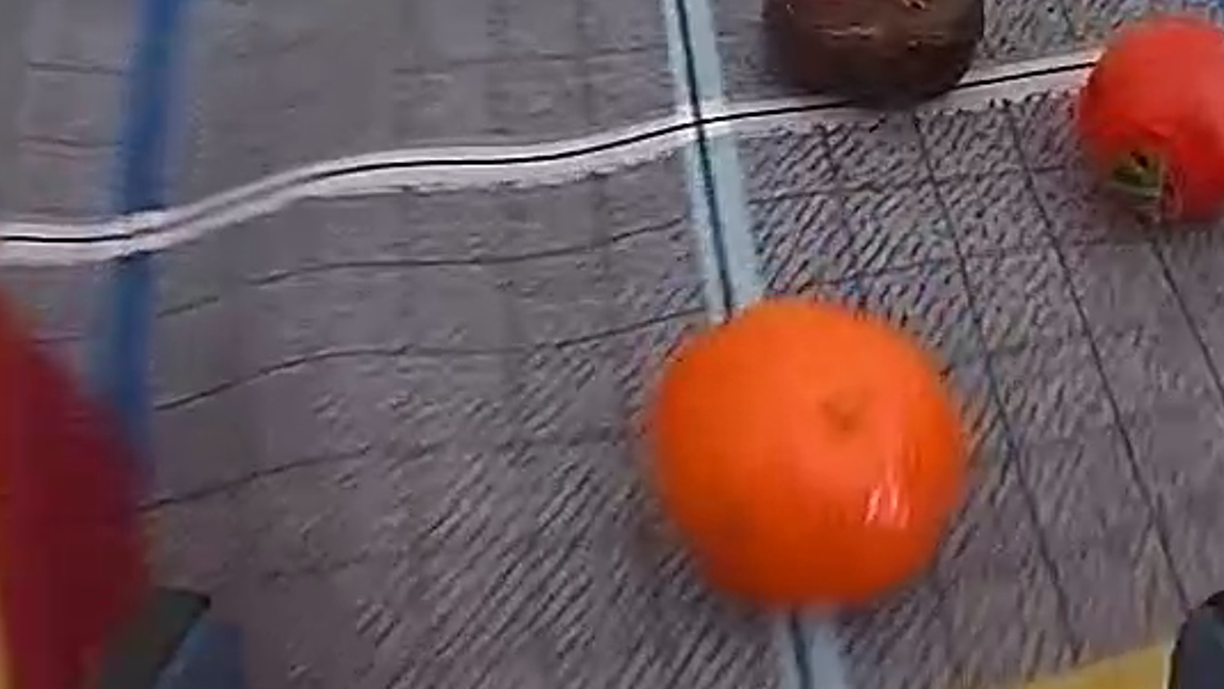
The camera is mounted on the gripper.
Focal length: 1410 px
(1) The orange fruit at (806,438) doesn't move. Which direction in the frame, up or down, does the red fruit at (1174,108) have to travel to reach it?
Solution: down
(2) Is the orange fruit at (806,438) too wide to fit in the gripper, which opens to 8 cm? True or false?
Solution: false
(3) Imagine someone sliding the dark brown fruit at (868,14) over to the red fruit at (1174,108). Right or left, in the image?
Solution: right
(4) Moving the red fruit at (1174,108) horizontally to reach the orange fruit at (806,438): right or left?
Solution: left
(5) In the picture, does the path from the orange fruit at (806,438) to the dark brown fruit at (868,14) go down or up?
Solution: up
